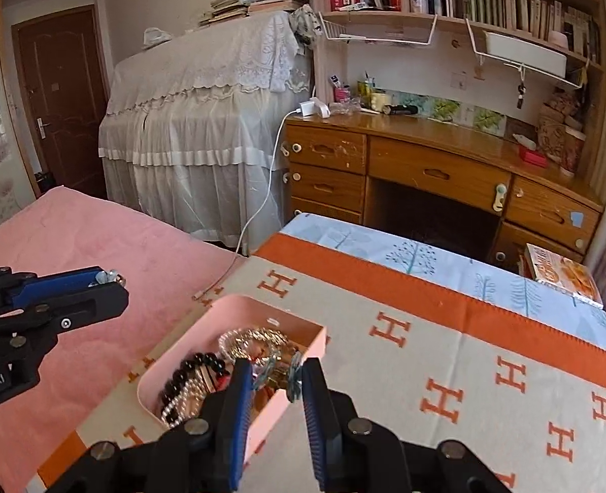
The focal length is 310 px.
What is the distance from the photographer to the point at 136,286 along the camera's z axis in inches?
25.40

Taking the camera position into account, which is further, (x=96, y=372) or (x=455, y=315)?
(x=96, y=372)

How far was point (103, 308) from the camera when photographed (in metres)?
0.128

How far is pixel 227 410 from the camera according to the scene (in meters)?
0.080

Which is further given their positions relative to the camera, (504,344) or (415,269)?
(415,269)

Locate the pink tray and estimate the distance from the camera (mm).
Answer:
[194, 347], 326 mm

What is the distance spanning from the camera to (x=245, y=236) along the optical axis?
1410mm

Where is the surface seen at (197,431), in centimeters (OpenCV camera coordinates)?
(-2.8, 4.9, 6.8)

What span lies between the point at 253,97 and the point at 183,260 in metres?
0.807

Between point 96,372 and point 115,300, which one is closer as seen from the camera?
point 115,300

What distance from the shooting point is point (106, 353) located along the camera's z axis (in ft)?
1.598

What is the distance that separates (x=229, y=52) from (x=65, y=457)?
1497mm

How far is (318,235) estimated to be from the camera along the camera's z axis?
0.555 meters

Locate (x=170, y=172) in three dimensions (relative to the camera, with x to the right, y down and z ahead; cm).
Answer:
(-67.4, -40.3, 148.0)

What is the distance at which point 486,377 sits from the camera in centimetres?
29.8

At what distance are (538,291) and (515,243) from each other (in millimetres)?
534

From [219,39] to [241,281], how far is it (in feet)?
4.370

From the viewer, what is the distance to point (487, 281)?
0.441 meters
